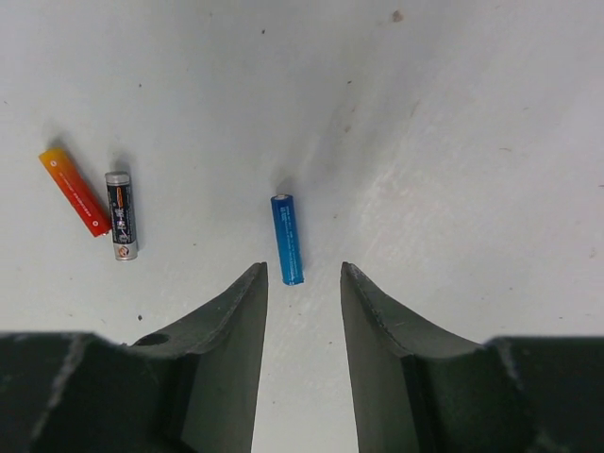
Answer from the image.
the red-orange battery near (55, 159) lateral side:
left
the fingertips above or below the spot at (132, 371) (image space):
above
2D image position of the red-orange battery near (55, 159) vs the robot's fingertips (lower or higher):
higher
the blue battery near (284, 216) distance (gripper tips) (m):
0.031
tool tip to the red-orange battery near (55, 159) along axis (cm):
4.4
